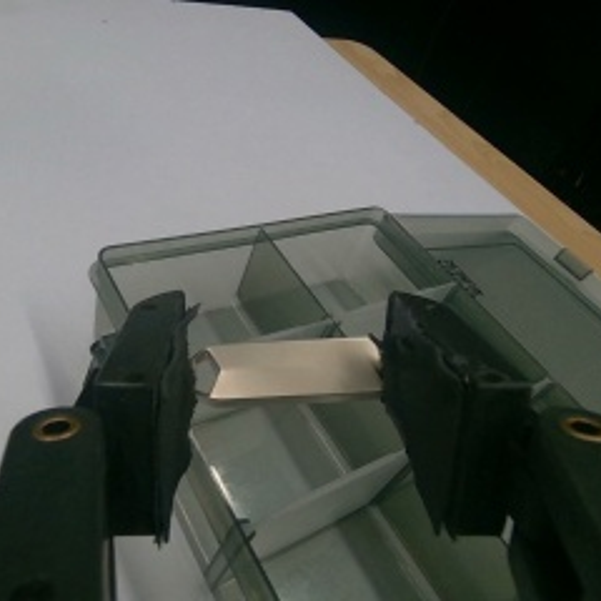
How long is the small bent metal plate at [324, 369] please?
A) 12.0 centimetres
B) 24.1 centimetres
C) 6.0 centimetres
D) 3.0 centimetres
D
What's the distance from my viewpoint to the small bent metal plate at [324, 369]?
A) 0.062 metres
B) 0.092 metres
B
